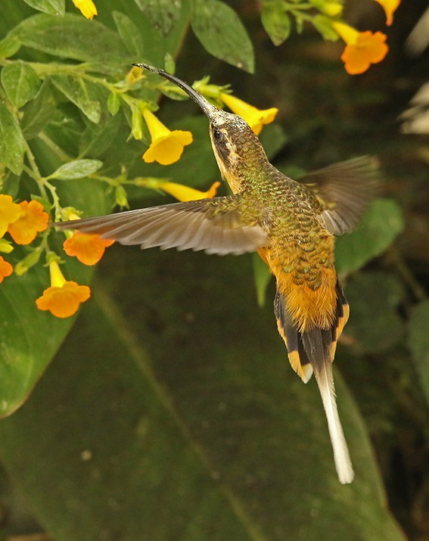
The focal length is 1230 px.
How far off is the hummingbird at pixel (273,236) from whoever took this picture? 15.8 inches.
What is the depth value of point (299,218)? 16.0 inches.
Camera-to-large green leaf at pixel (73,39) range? 15.1 inches.
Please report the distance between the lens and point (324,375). 15.8 inches.
